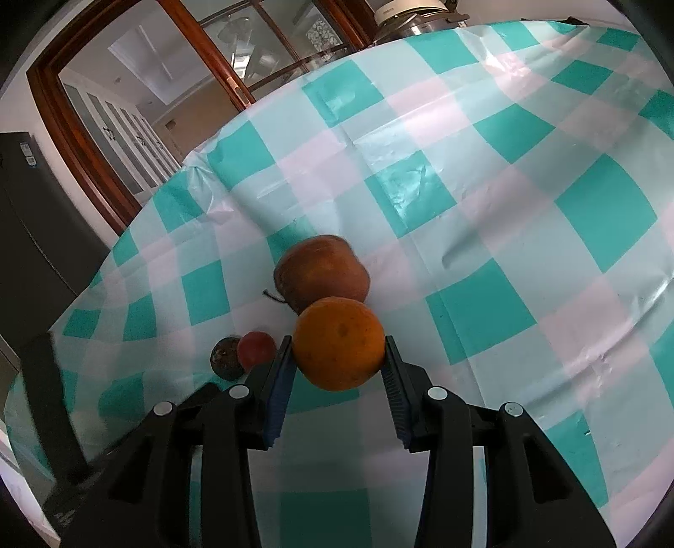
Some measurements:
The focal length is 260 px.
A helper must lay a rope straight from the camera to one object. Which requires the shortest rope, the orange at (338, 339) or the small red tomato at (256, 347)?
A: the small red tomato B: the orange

B: the orange

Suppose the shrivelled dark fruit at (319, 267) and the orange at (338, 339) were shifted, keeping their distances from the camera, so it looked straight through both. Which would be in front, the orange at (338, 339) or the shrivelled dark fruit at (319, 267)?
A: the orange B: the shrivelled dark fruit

A: the orange

